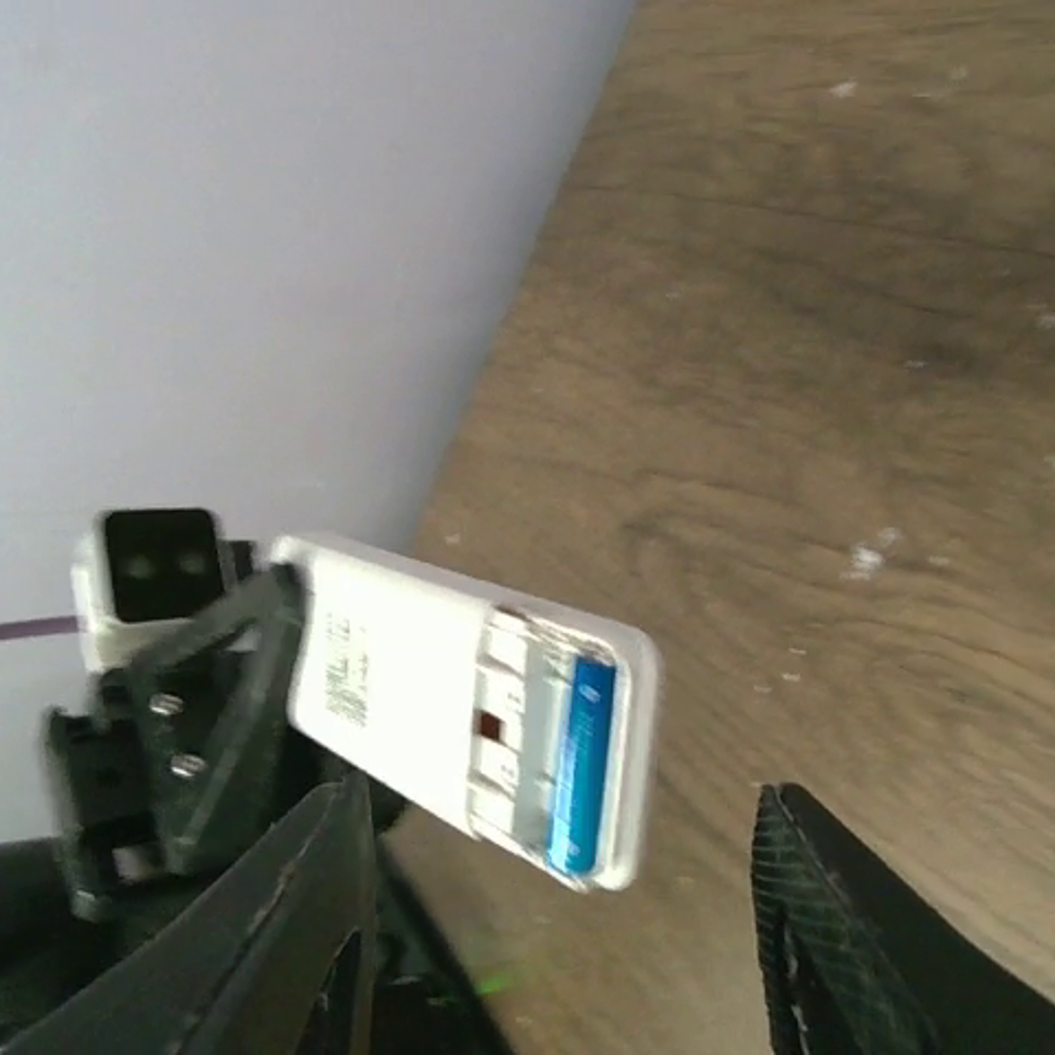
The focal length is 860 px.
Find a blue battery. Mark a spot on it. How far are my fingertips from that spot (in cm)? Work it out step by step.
Where the fingertips would meet: at (596, 837), depth ≈ 9.5 cm
Blue battery: at (583, 757), depth ≈ 16.1 cm
Ahead = object depth - fingertip depth = 16.1 - 9.5 = 6.6 cm
Right of the fingertips ≈ -0.1 cm
Down from the fingertips ≈ 0.9 cm
Distance = √(ahead² + right² + down²) = √(6.6² + (-0.1)² + 0.9²) = 6.7 cm
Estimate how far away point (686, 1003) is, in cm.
39.5
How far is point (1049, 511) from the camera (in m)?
0.324
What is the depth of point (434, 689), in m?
0.185
